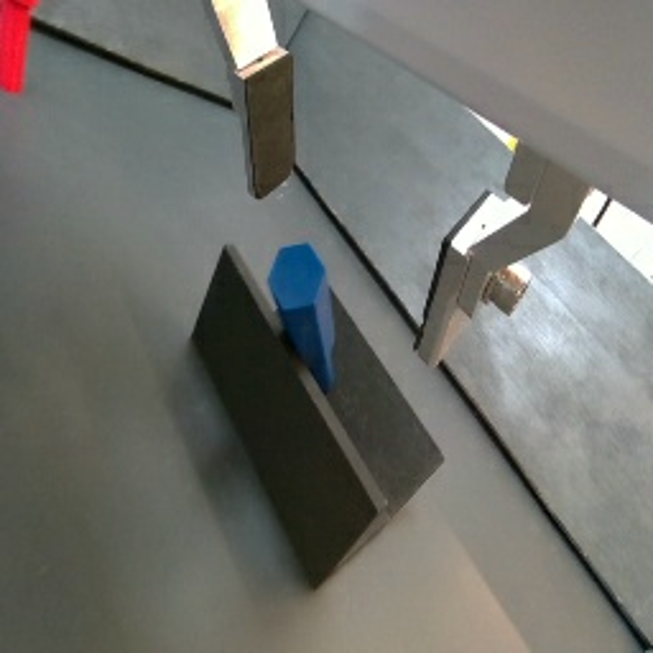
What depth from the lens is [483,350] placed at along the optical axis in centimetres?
37.1

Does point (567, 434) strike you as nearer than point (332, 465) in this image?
No

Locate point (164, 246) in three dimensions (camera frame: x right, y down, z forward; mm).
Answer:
(-100, -40, 258)

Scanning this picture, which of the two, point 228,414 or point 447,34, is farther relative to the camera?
point 228,414

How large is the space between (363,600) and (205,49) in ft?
1.460

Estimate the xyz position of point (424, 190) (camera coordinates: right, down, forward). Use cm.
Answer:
(11.7, -11.5, 43.9)

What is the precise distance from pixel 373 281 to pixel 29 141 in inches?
11.54

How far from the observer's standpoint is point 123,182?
27.3cm

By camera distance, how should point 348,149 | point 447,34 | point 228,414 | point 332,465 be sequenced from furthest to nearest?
1. point 348,149
2. point 228,414
3. point 332,465
4. point 447,34

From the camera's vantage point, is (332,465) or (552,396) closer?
(332,465)

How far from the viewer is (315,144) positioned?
1.577ft

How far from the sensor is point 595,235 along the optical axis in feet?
1.314

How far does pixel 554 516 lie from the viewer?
320 millimetres

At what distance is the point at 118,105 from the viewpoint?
0.334m

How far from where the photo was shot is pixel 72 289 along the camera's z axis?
0.646 feet

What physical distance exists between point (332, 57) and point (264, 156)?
1.452 feet

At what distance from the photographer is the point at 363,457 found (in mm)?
226

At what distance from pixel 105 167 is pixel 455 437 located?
30.0cm

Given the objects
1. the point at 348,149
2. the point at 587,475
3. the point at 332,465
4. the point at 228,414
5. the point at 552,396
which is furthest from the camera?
the point at 348,149

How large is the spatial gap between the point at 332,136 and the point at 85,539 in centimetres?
42.5

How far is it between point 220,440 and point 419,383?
7.69 inches

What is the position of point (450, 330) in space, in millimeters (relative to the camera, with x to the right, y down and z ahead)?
(38, 0, 116)

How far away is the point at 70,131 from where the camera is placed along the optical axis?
0.899 ft
